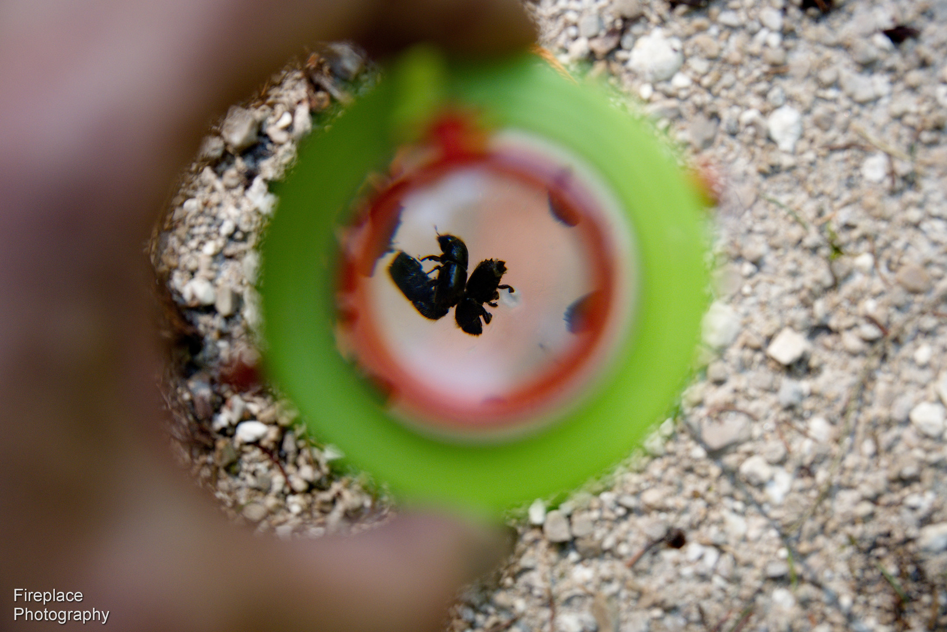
the red inner ring width, estimated (centimetres): 4
the plastic rim span across (centimetres): 5
the plastic rim z-depth (centimetres): 10
